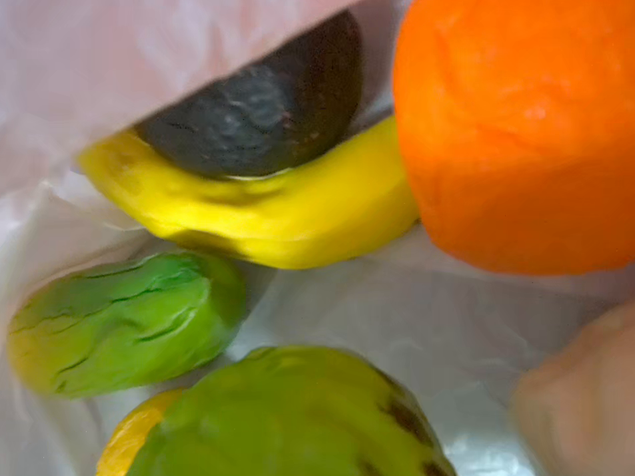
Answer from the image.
Seen from the camera, the spot at pixel <272, 441> lies at a depth of 7.4 centimetres.
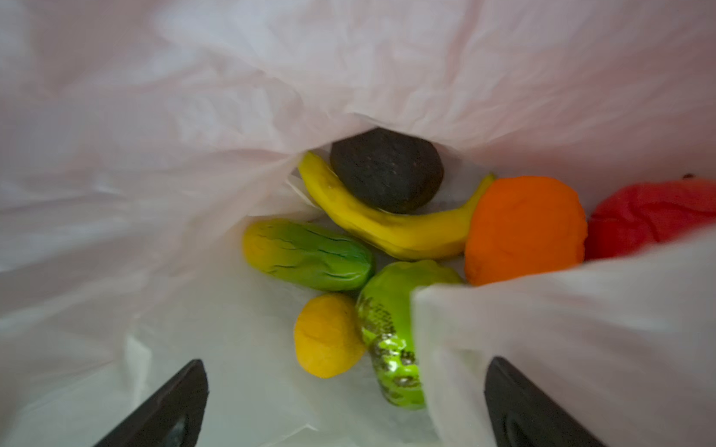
Seen from the camera, the spot at pixel <138, 428> lies at a depth of 6.5 centimetres.
